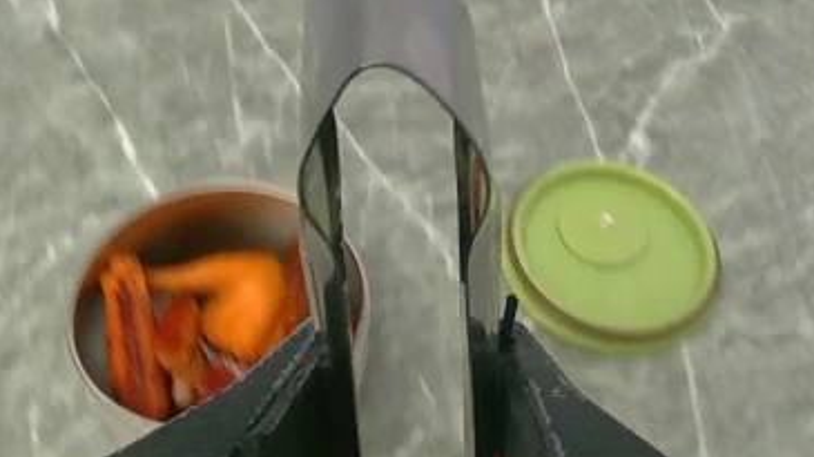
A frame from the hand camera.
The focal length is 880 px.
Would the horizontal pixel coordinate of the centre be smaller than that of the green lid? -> Yes.
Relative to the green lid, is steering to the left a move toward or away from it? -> Away from.
